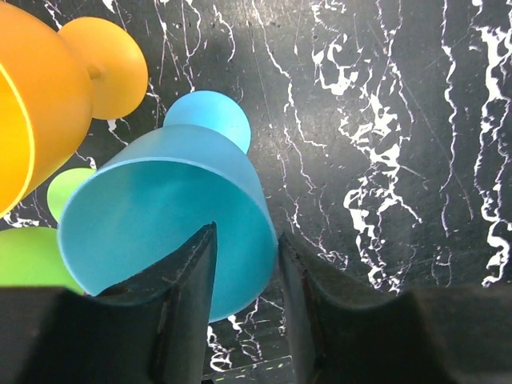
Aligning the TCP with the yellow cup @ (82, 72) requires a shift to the left.
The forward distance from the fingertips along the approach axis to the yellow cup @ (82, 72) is 2.2 in.
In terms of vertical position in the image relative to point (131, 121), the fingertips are further down.
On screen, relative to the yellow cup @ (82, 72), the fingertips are lower.
